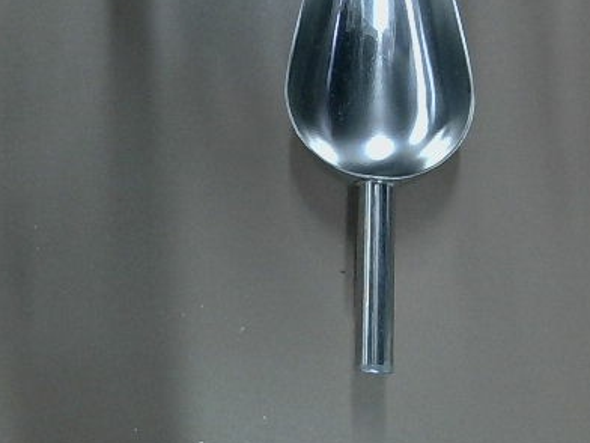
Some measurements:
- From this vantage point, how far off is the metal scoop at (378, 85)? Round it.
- From where the picture was taken, the metal scoop at (378, 85) is about 14 in away.
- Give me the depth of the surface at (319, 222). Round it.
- Measured from the camera, the surface at (319, 222) is 15 in away.
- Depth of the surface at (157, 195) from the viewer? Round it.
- Measured from the camera, the surface at (157, 195) is 15 in away.
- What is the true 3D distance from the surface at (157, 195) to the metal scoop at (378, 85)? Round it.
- A string stretched from the surface at (157, 195) to the metal scoop at (378, 85) would measure 5 in.
